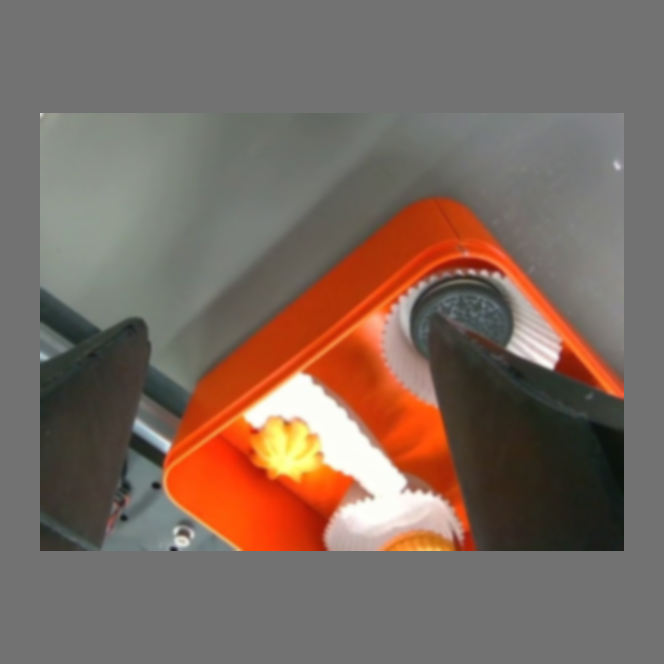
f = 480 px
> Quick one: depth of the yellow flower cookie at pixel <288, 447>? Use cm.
about 26.2 centimetres
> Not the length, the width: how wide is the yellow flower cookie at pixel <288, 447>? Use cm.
about 3.7 centimetres
